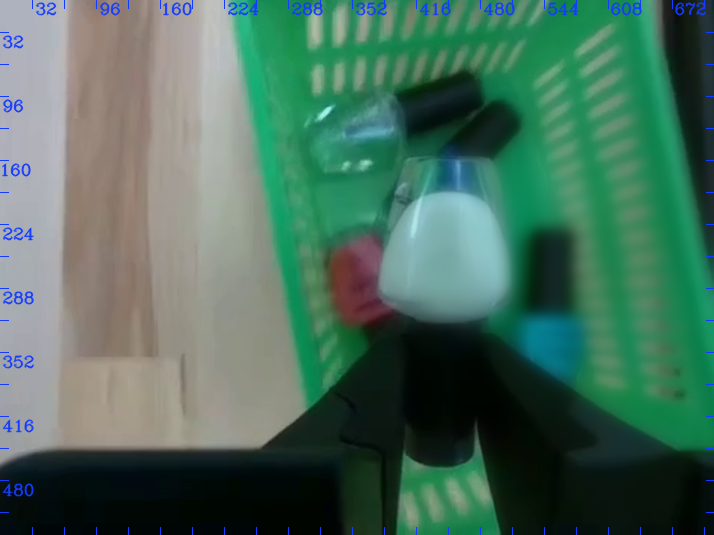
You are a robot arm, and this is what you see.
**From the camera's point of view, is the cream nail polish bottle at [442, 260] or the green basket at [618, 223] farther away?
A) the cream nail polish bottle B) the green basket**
B

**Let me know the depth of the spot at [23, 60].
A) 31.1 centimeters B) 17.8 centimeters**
B

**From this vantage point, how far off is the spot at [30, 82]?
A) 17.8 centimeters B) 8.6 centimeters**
A

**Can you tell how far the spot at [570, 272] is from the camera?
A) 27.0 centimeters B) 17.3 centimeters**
B

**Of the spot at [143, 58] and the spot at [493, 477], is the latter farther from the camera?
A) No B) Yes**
A

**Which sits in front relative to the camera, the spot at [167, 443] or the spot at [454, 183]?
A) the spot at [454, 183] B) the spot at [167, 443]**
A

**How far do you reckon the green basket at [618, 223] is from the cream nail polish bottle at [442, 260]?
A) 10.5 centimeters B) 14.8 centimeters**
A

